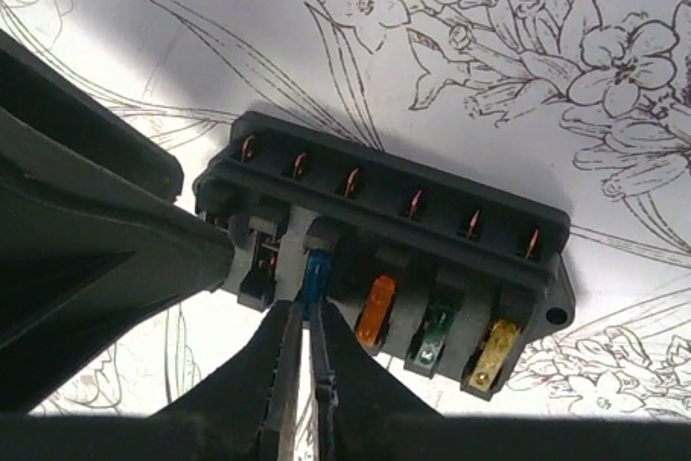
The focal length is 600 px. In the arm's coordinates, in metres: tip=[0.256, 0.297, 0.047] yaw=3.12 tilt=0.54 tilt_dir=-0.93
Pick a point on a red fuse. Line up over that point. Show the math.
Red fuse: at (384, 288)
Going straight down, the gripper lands at: (306, 290)
Error right in the picture ≈ 0.022 m
Error up in the picture ≈ 0.009 m
Picture right, in the arm's axes = (cos(yaw), sin(yaw)) = (cos(3.12), sin(3.12)) = (-1.000, 0.022)
Picture up, in the arm's axes = (-sin(yaw), cos(yaw)) = (-0.022, -1.000)
Move = error right × picture right + error up × picture up = 0.022 × (-1.000, 0.022) + 0.009 × (-0.022, -1.000) = (-0.022, -0.009) m
Target = tip + move = (0.256, 0.297) + (-0.022, -0.009) = (0.234, 0.288) m
Distance to move = √((-0.022)² + (-0.009)²) = 0.024 m
Already lined up (within 0.02 m)? 0.024 ≥ 0.02, so no
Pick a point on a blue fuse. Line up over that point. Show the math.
Blue fuse: at (318, 260)
Going straight down, the gripper lands at: (306, 290)
Error right in the picture ≈ 0.005 m
Error up in the picture ≈ 0.013 m
Picture right, in the arm's axes = (cos(yaw), sin(yaw)) = (cos(3.12), sin(3.12)) = (-1.000, 0.022)
Picture up, in the arm's axes = (-sin(yaw), cos(yaw)) = (-0.022, -1.000)
Move = error right × picture right + error up × picture up = 0.005 × (-1.000, 0.022) + 0.013 × (-0.022, -1.000) = (-0.005, -0.013) m
Target = tip + move = (0.256, 0.297) + (-0.005, -0.013) = (0.251, 0.284) m
Distance to move = √((-0.005)² + (-0.013)²) = 0.014 m
Already lined up (within 0.02 m)? 0.014 < 0.02, so yes
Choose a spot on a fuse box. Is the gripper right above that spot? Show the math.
Fuse box: at (440, 265)
Going straight down, the gripper lands at: (306, 290)
Error right in the picture ≈ 0.034 m
Error up in the picture ≈ 0.014 m
Picture right, in the arm's axes = (cos(yaw), sin(yaw)) = (cos(3.12), sin(3.12)) = (-1.000, 0.022)
Picture up, in the arm's axes = (-sin(yaw), cos(yaw)) = (-0.022, -1.000)
Move = error right × picture right + error up × picture up = 0.034 × (-1.000, 0.022) + 0.014 × (-0.022, -1.000) = (-0.034, -0.013) m
Target = tip + move = (0.256, 0.297) + (-0.034, -0.013) = (0.222, 0.284) m
Distance to move = √((-0.034)² + (-0.013)²) = 0.036 m
Lined up (within 0.02 m)? 0.036 ≥ 0.02, so no
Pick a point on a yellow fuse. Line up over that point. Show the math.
Yellow fuse: at (506, 330)
Going straight down, the gripper lands at: (306, 290)
Error right in the picture ≈ 0.051 m
Error up in the picture ≈ 0.003 m
Picture right, in the arm's axes = (cos(yaw), sin(yaw)) = (cos(3.12), sin(3.12)) = (-1.000, 0.022)
Picture up, in the arm's axes = (-sin(yaw), cos(yaw)) = (-0.022, -1.000)
Move = error right × picture right + error up × picture up = 0.051 × (-1.000, 0.022) + 0.003 × (-0.022, -1.000) = (-0.051, -0.002) m
Target = tip + move = (0.256, 0.297) + (-0.051, -0.002) = (0.205, 0.295) m
Distance to move = √((-0.051)² + (-0.002)²) = 0.051 m
Already lined up (within 0.02 m)? 0.051 ≥ 0.02, so no
